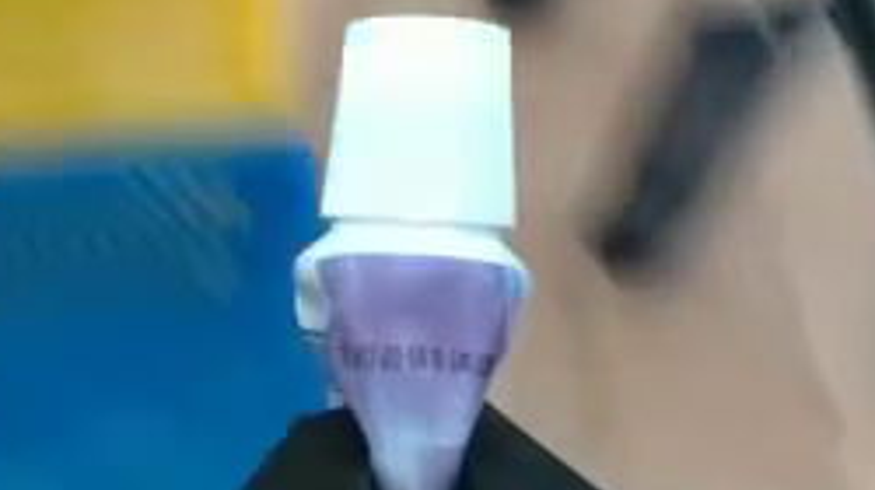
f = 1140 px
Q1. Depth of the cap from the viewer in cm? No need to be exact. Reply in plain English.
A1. 10 centimetres from the camera.

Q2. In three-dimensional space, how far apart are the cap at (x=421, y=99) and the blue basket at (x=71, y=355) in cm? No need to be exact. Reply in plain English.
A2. It's about 23 centimetres.

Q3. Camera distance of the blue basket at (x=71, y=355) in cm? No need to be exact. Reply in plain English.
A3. I'd estimate 31 centimetres.

